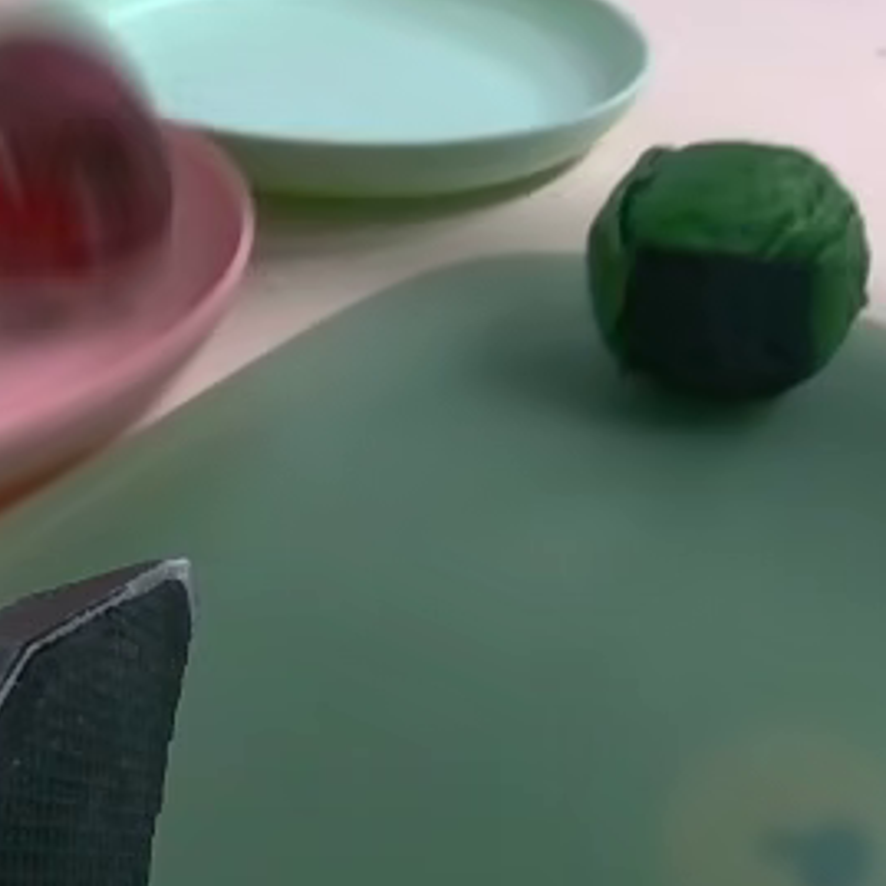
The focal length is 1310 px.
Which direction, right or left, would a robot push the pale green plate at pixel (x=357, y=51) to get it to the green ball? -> Right
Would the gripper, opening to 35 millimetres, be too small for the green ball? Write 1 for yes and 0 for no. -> 1
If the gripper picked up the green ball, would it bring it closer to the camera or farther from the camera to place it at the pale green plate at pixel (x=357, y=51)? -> Farther
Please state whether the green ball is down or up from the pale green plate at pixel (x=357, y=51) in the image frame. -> Down
